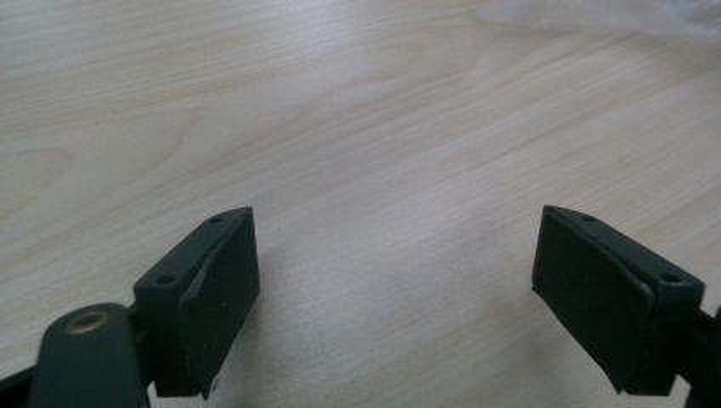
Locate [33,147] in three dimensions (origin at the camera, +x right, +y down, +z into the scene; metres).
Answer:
(-0.110, -0.019, 0.123)

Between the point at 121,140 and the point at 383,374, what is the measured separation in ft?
0.379

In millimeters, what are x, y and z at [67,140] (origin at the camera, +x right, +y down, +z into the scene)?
(-101, -22, 126)

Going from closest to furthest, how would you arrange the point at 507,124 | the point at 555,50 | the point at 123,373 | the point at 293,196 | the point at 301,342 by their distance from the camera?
1. the point at 123,373
2. the point at 301,342
3. the point at 293,196
4. the point at 507,124
5. the point at 555,50

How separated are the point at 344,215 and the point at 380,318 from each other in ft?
0.113

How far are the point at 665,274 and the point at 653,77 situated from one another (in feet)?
0.472

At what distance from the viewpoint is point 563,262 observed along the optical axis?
0.083 meters

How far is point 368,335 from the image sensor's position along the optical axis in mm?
104

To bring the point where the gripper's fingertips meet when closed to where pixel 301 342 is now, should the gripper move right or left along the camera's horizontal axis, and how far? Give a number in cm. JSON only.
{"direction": "left", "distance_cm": 2.6}

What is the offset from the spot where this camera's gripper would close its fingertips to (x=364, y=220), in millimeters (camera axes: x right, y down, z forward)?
(-8, -2, 7)

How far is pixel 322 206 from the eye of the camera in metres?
0.121

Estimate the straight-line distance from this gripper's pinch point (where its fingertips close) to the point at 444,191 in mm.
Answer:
27

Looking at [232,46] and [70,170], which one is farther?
[232,46]

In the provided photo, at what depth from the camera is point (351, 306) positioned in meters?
0.107

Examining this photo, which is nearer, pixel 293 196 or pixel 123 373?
pixel 123 373

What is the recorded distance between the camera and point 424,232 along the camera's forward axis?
4.72 inches

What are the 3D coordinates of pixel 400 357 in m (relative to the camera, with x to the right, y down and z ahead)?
(0.011, 0.043, 0.102)

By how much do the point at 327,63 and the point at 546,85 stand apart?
0.304 ft

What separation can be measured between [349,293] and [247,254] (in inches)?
1.41

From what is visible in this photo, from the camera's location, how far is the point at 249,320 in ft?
0.339

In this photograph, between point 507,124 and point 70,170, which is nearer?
point 70,170

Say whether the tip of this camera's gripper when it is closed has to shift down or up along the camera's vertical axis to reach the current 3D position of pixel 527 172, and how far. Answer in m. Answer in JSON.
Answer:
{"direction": "up", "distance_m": 0.019}

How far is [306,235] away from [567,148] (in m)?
0.104

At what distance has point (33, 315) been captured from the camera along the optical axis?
100 mm

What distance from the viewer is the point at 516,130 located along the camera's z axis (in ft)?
0.468

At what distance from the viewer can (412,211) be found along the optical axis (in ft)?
0.404

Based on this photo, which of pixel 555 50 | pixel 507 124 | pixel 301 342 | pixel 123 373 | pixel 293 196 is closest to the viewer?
pixel 123 373
